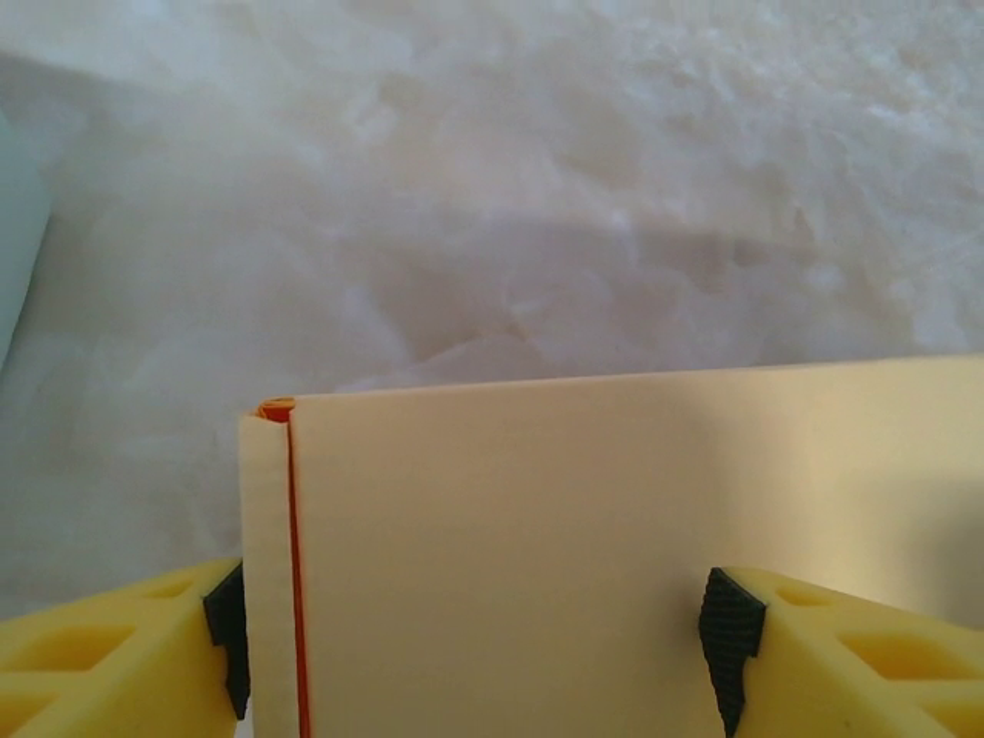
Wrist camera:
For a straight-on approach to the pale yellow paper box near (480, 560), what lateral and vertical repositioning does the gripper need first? left: 0.1 centimetres, up: 1.1 centimetres
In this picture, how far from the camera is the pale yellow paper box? 8.6 centimetres
